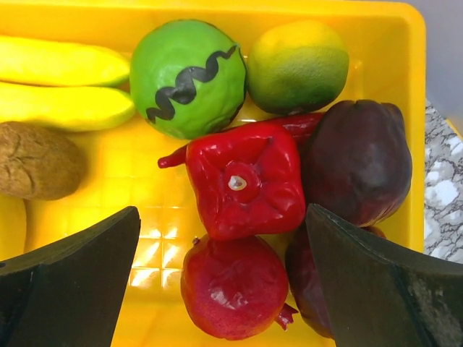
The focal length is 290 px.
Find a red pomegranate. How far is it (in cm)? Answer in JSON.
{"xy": [235, 286], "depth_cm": 17.4}
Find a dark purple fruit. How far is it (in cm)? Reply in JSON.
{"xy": [357, 162], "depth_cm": 16.3}
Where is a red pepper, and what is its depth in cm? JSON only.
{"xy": [245, 180], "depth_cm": 16.0}
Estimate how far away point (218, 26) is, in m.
0.20
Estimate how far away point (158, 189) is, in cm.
24.4
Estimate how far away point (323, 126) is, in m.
0.18
